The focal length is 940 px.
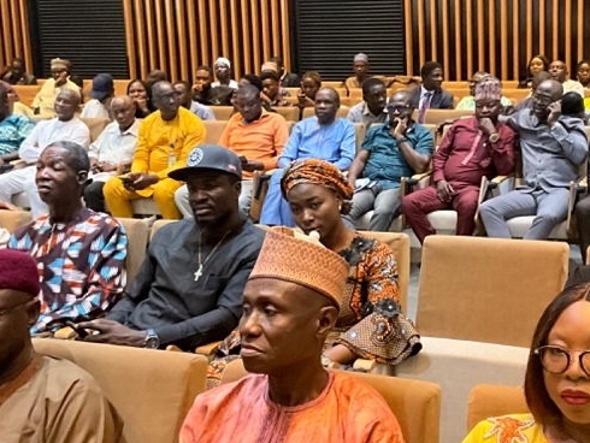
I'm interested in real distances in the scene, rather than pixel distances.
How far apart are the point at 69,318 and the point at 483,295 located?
1511 millimetres

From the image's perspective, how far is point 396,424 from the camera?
2.01 m

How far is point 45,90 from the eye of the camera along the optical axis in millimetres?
11364

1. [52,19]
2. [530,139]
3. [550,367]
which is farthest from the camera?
[52,19]

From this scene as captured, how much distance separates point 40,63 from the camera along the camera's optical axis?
1471cm

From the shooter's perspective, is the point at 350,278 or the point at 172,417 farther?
the point at 350,278

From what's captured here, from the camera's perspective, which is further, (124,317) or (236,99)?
(236,99)

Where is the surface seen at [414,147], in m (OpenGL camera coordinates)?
(0.83, 0.51, -6.49)

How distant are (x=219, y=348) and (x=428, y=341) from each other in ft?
2.41

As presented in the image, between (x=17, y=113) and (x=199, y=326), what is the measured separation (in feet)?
20.7

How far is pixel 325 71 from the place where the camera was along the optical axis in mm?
12720

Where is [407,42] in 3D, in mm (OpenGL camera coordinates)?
(1448, 2303, -11996)

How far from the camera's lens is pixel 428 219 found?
6054 mm

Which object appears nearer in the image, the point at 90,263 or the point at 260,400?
the point at 260,400

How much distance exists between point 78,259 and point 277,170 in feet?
10.5

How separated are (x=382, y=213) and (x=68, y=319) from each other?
3013 millimetres

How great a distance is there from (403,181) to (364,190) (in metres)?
0.28

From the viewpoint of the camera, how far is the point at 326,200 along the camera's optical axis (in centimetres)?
309

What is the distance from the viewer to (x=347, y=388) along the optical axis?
2.07 metres

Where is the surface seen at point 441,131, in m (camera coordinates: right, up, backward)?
(1.12, 0.69, -7.12)

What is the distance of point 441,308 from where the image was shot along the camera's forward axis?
140 inches

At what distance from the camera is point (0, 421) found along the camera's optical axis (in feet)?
7.59

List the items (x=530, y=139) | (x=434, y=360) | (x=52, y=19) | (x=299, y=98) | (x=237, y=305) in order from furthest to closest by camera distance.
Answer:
(x=52, y=19)
(x=299, y=98)
(x=530, y=139)
(x=237, y=305)
(x=434, y=360)
